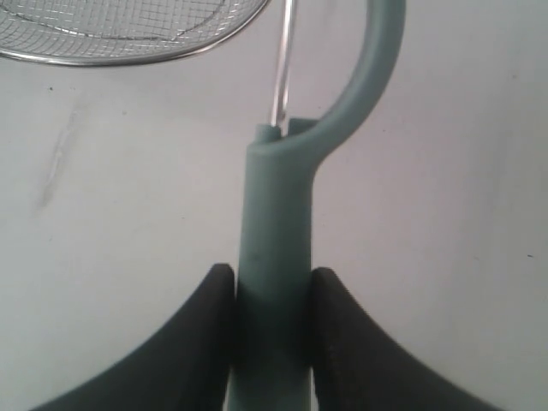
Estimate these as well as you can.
What's farther from the viewpoint: point x=287, y=245 or point x=145, y=391? Point x=287, y=245
What's the camera's distance to point x=222, y=376, in mm? A rough figure will do. Spell it out. Ninety-nine millimetres
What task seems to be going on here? The gripper seems to be picking up or moving an object by its green handle.
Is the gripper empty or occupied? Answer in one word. Occupied
Checking: how far is the spot at x=274, y=198 from my camera right now, in mm? A rough figure will do. Spell it out. One hundred eight millimetres
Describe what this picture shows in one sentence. Two dark gripper fingers are at a grey-green handle with a curved arm and a thin metal rod, above a pale surface with part of a round wire mesh item at the top left.
